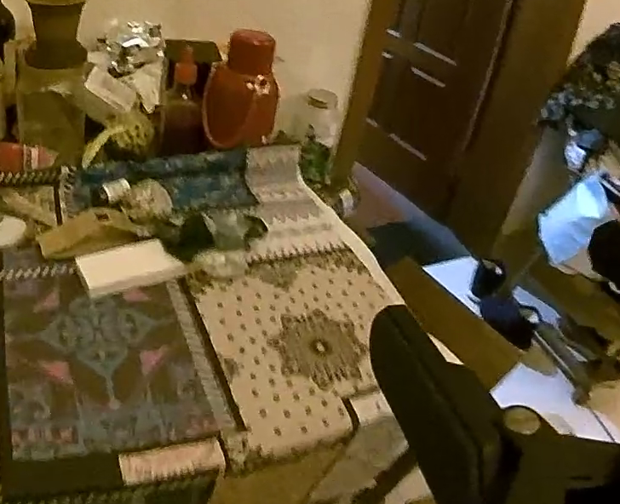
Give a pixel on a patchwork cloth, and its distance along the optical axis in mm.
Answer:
[98,373], 433 mm

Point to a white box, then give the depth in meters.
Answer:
[129,268], 0.523 meters

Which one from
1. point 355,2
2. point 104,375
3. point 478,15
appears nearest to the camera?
point 104,375

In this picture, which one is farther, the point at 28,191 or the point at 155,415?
the point at 28,191

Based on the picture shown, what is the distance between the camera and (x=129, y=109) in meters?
0.730

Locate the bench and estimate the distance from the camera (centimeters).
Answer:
(294, 356), 51.0 centimeters

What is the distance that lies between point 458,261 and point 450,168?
36.4 centimetres

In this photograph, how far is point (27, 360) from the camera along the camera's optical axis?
41.9 cm

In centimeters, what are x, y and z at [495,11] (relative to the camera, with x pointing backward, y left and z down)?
(-161.7, -68.8, -78.9)

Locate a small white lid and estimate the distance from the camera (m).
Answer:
(6,230), 0.529 m

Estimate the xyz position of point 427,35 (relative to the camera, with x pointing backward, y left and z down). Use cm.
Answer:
(-186.0, -48.4, -79.8)

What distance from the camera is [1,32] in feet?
1.920

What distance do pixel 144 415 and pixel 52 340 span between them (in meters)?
0.118

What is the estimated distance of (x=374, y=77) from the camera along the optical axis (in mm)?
1186

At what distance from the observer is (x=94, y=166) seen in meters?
0.631

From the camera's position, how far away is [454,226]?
6.754 ft

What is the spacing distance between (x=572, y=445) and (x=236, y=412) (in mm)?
395

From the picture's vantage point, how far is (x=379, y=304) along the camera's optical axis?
1.941 ft

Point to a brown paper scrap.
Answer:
(89, 232)

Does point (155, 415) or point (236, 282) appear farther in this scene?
point (236, 282)

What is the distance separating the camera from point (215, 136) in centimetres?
69.7

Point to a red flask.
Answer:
(244, 89)

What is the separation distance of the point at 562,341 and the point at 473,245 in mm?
547
